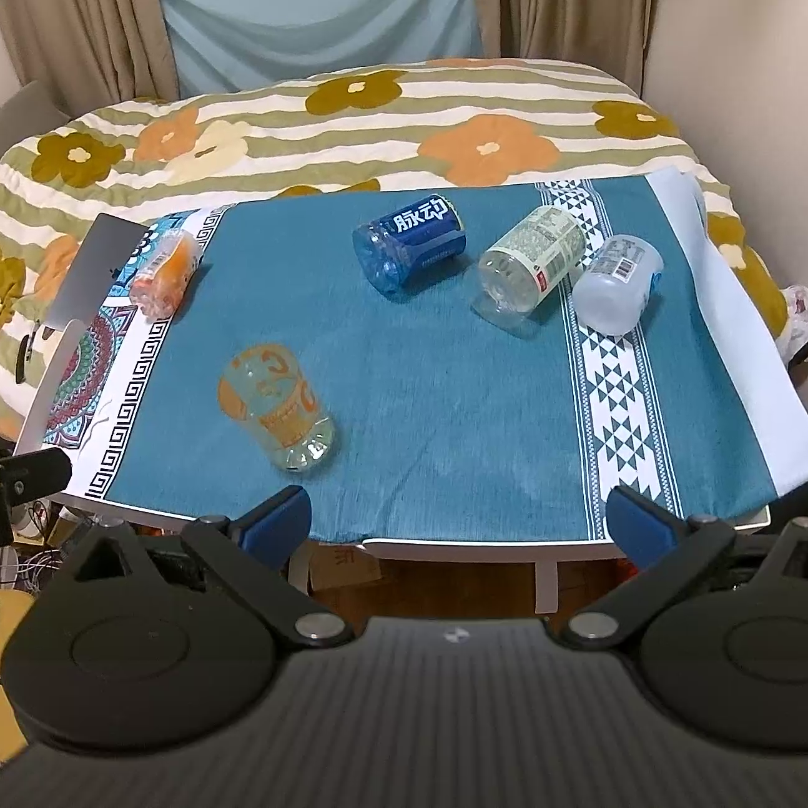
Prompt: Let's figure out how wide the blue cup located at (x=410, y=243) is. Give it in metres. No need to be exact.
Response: 0.06 m

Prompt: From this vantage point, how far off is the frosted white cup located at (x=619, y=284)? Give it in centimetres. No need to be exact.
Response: 34 cm

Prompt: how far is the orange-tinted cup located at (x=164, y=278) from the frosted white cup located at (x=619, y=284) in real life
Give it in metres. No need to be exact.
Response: 0.42 m

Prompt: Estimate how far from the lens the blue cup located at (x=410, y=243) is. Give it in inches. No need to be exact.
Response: 15 in

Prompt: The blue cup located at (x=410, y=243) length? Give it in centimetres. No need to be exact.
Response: 10 cm

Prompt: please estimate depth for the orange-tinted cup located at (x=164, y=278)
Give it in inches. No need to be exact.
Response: 15 in

